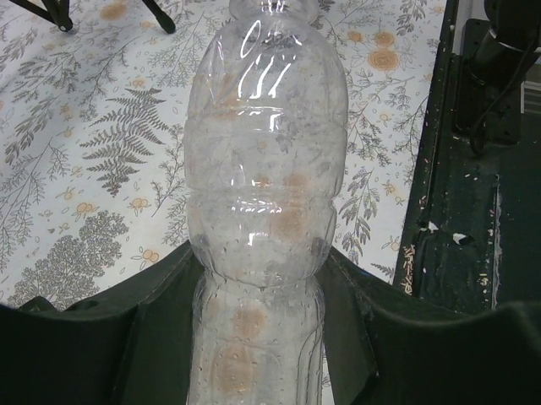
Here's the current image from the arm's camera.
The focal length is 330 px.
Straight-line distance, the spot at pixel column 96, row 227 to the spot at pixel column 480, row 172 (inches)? 16.2 inches
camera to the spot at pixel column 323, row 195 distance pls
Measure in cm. Close to 10.1 centimeters.
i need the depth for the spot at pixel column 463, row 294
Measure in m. It's about 0.300 meters away.
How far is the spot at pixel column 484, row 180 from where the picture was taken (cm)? Roughly 34.9 centimeters.
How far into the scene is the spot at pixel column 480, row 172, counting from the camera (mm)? The depth is 354 millimeters.
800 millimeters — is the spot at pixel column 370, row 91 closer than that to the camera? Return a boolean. True
